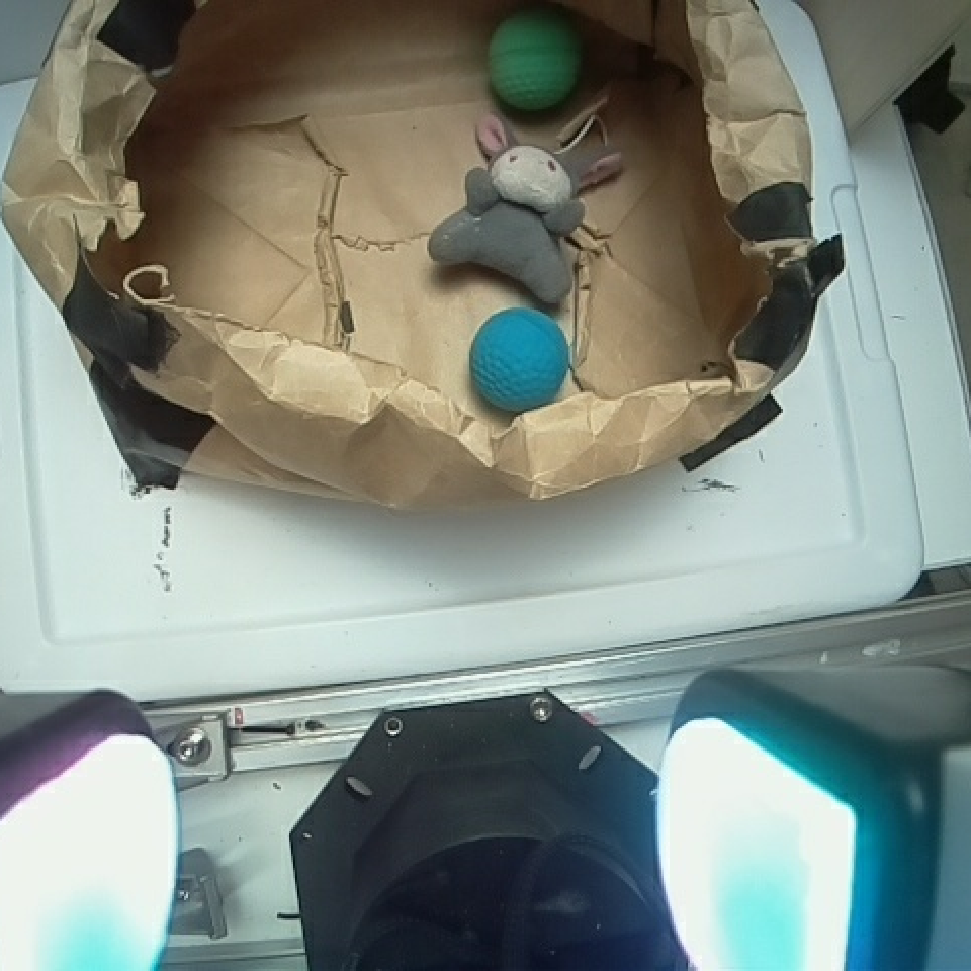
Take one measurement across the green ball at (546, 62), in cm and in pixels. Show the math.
Physical size ~ 4.1 cm
Opposite edges: (488, 62), (581, 62)
Size in pixels = 581 - 488 = 93 px
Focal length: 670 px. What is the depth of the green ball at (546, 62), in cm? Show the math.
Depth = focal length * physical size / size in pixels = 670 * 4.1 / 93 = 29.5 cm
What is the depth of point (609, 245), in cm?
29.7
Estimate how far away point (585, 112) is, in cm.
29.6
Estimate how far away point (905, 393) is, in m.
0.287
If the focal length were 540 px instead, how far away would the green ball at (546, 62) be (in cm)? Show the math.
Depth = focal length * physical size / size in pixels = 540 * 4.1 / 93 = 23.8 cm
